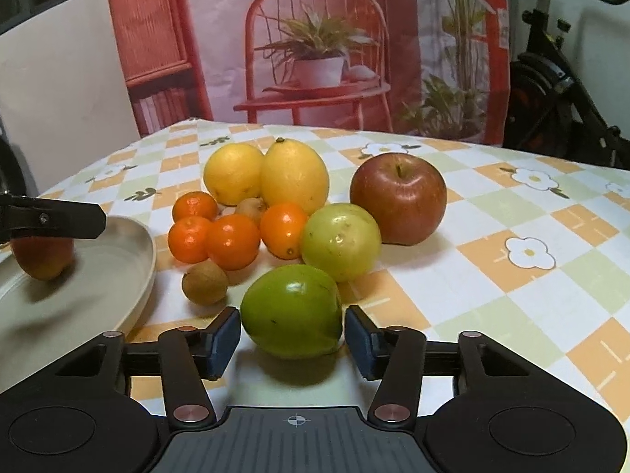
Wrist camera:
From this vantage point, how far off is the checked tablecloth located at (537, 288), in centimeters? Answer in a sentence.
The z-distance from the camera to the checked tablecloth located at (537, 288) is 17.0 centimeters.
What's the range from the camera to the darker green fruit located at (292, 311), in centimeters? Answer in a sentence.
Measured from the camera, the darker green fruit located at (292, 311) is 13.0 centimeters away.
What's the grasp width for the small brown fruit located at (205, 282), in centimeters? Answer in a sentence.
Side to side, the width of the small brown fruit located at (205, 282) is about 2.6 centimeters.
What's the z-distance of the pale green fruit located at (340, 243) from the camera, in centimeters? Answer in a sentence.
Measured from the camera, the pale green fruit located at (340, 243) is 18.3 centimeters away.
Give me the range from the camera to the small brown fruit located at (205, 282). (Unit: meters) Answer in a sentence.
In this image, the depth of the small brown fruit located at (205, 282) is roughly 0.191 meters.
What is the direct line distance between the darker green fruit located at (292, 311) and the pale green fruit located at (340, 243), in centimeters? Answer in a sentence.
Going straight from the darker green fruit located at (292, 311) to the pale green fruit located at (340, 243) covers 6.4 centimeters.
